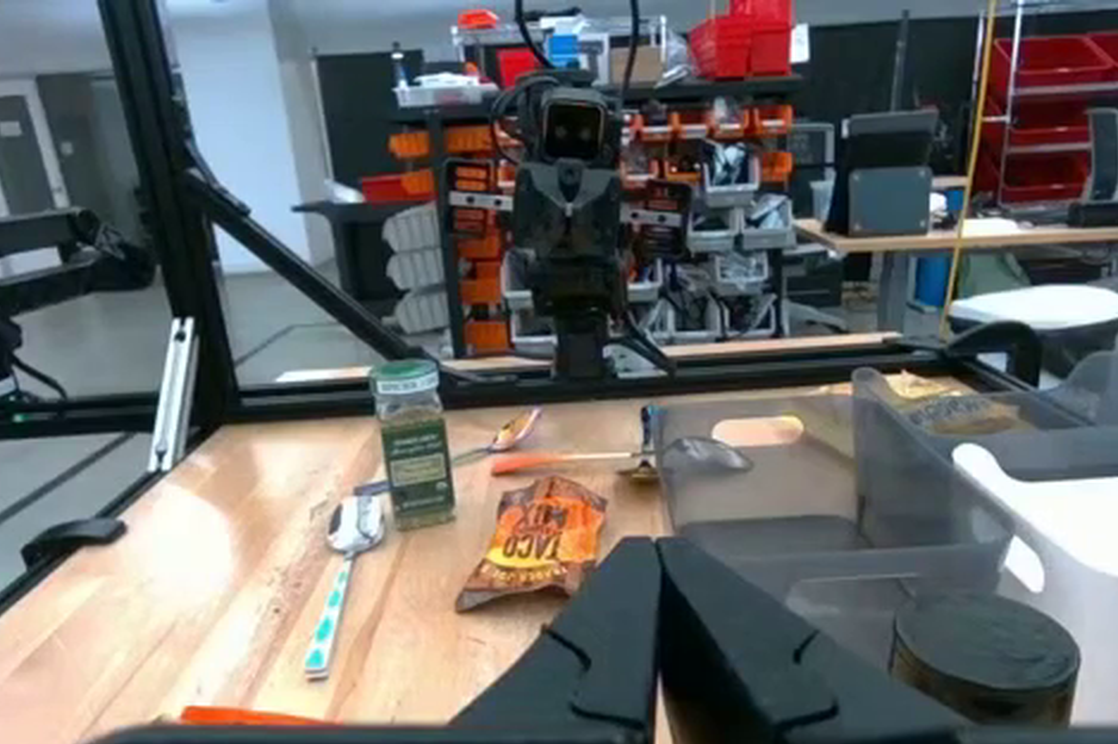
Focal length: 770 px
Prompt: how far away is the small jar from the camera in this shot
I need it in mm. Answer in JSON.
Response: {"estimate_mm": 506}

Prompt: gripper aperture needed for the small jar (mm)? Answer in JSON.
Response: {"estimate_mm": 44}

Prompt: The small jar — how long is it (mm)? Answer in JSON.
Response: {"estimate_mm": 114}

